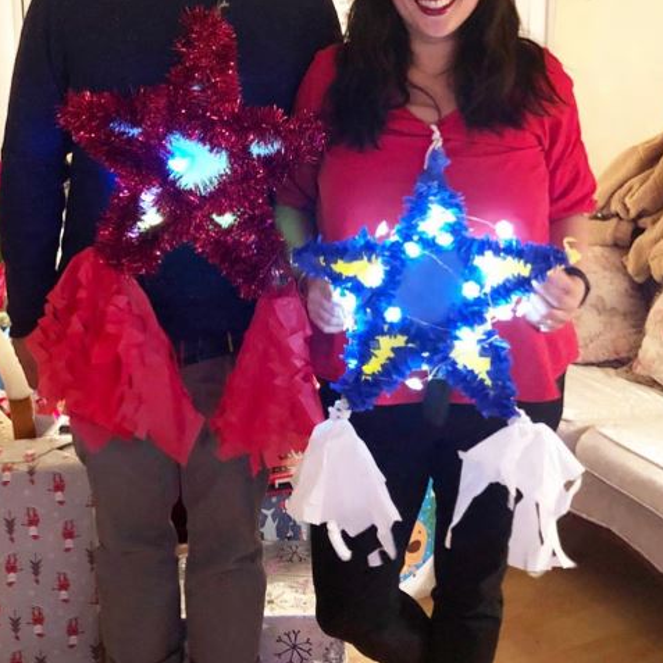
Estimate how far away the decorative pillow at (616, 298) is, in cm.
272.5
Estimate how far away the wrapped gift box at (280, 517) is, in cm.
199.7
